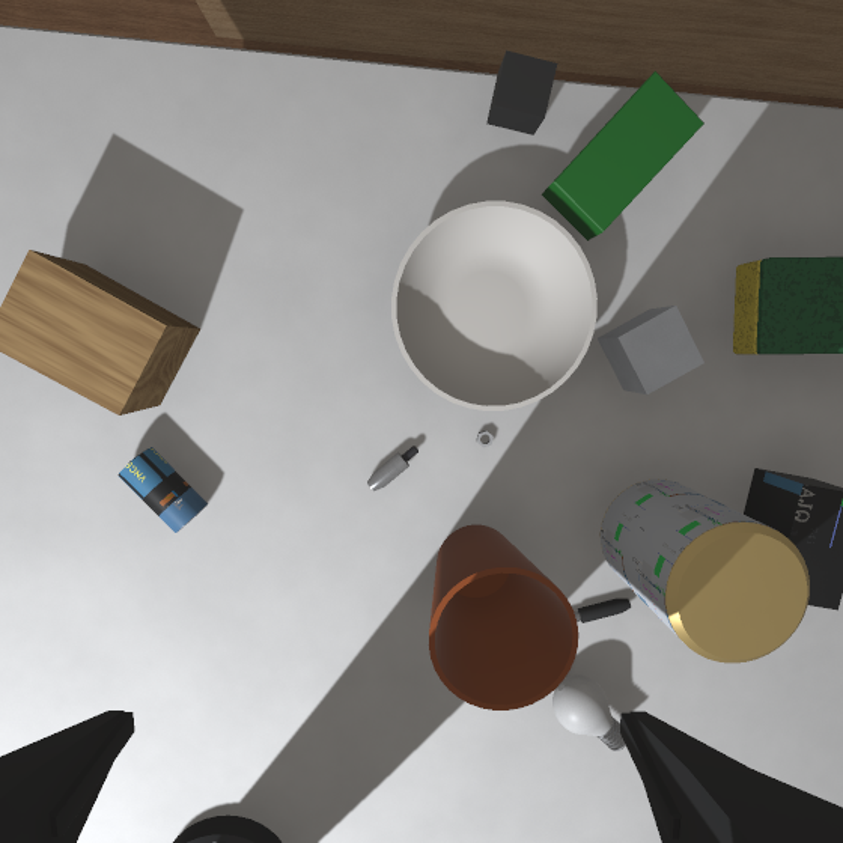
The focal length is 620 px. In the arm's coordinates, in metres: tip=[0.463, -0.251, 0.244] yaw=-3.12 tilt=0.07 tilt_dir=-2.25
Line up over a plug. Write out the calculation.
Plug: at (392, 468)
Where the gripper would land: (390, 467)
Offset right in the image: about 0.002 m
Offset up in the image: about -0.001 m
Image right, in the arm's axes = (cos(yaw), sin(yaw)) = (cos(-3.12), sin(-3.12)) = (-1.000, -0.022)
Image up, in the arm's axes = (-sin(yaw), cos(yaw)) = (0.022, -1.000)
Move = offset right * image right + offset up * image up = 0.002 * (-1.000, -0.022) + (-0.001) * (0.022, -1.000) = (-0.002, 0.001) m
Target = tip + move = (0.463, -0.251) + (-0.002, 0.001) = (0.461, -0.250) m
Length of the move = sqrt((-0.002)^2 + 0.001^2) = 0.002 m
Already lined up (within 0.02 m)? 0.002 < 0.02, so yes
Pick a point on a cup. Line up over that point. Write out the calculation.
Cup: at (497, 623)
Where the gripper would land: (390, 467)
Offset right in the image: about 0.065 m
Offset up in the image: about -0.092 m
Image right, in the arm's axes = (cos(yaw), sin(yaw)) = (cos(-3.12), sin(-3.12)) = (-1.000, -0.022)
Image up, in the arm's axes = (-sin(yaw), cos(yaw)) = (0.022, -1.000)
Move = offset right * image right + offset up * image up = 0.065 * (-1.000, -0.022) + (-0.092) * (0.022, -1.000) = (-0.067, 0.091) m
Target = tip + move = (0.463, -0.251) + (-0.067, 0.091) = (0.396, -0.160) m
Length of the move = sqrt((-0.067)^2 + 0.091^2) = 0.113 m
Already lined up (within 0.02 m)? 0.113 >= 0.02, so no
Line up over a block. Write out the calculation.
Block: at (651, 349)
Where the gripper would land: (390, 467)
Offset right in the image: about 0.155 m
Offset up in the image: about 0.073 m
Image right, in the arm's axes = (cos(yaw), sin(yaw)) = (cos(-3.12), sin(-3.12)) = (-1.000, -0.022)
Image up, in the arm's axes = (-sin(yaw), cos(yaw)) = (0.022, -1.000)
Move = offset right * image right + offset up * image up = 0.155 * (-1.000, -0.022) + 0.073 * (0.022, -1.000) = (-0.153, -0.076) m
Target = tip + move = (0.463, -0.251) + (-0.153, -0.076) = (0.310, -0.327) m
Length of the move = sqrt((-0.153)^2 + (-0.076)^2) = 0.171 m
Already lined up (within 0.02 m)? 0.171 >= 0.02, so no
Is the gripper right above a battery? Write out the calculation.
Battery: at (163, 489)
Where the gripper would land: (390, 467)
Offset right in the image: about -0.136 m
Offset up in the image: about -0.009 m
Image right, in the arm's axes = (cos(yaw), sin(yaw)) = (cos(-3.12), sin(-3.12)) = (-1.000, -0.022)
Image up, in the arm's axes = (-sin(yaw), cos(yaw)) = (0.022, -1.000)
Move = offset right * image right + offset up * image up = -0.136 * (-1.000, -0.022) + (-0.009) * (0.022, -1.000) = (0.136, 0.012) m
Target = tip + move = (0.463, -0.251) + (0.136, 0.012) = (0.599, -0.239) m
Length of the move = sqrt(0.136^2 + 0.012^2) = 0.137 m
Lined up (within 0.02 m)? 0.137 >= 0.02, so no
